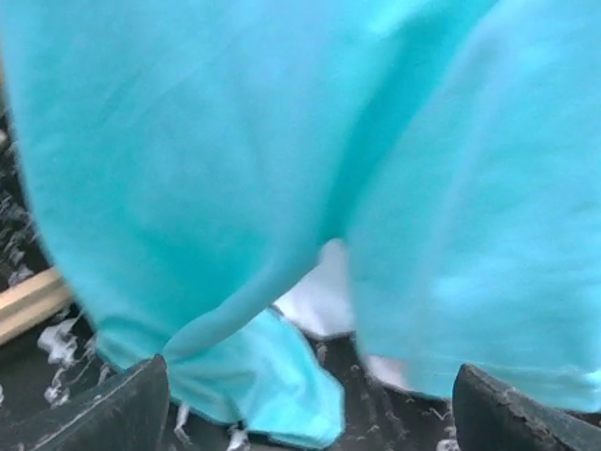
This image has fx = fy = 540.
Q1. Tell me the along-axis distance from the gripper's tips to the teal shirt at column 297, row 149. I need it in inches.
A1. 3.8 in

